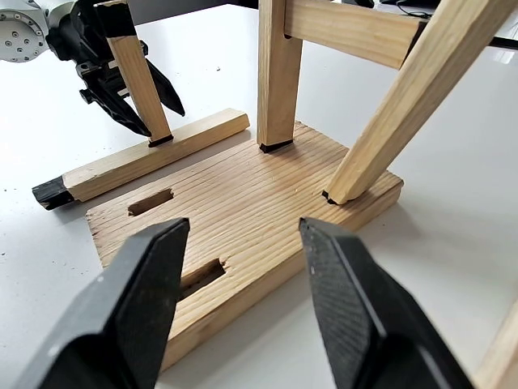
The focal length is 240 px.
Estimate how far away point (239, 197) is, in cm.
19.8
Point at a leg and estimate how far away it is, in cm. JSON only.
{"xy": [279, 53], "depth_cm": 18.9}
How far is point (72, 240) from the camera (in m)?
0.211
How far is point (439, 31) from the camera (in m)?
0.106
